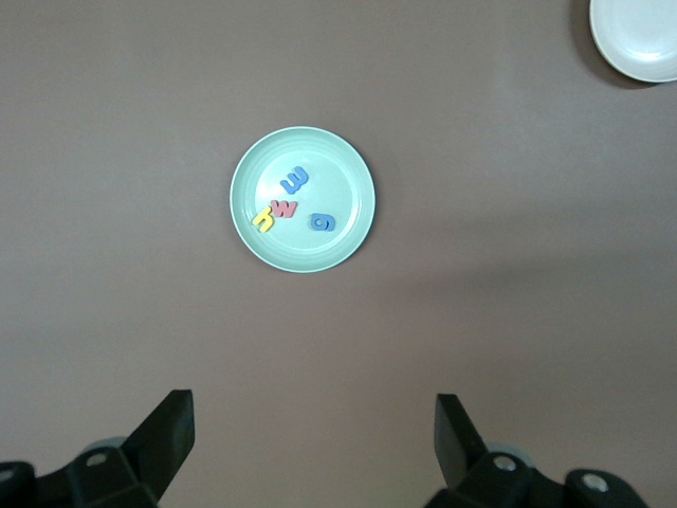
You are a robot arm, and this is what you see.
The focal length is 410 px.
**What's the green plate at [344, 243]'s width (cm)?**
20.0 cm

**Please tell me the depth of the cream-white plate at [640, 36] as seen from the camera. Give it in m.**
0.553 m

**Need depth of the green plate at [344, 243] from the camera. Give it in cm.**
58.2 cm

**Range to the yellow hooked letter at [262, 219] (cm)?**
58.1 cm

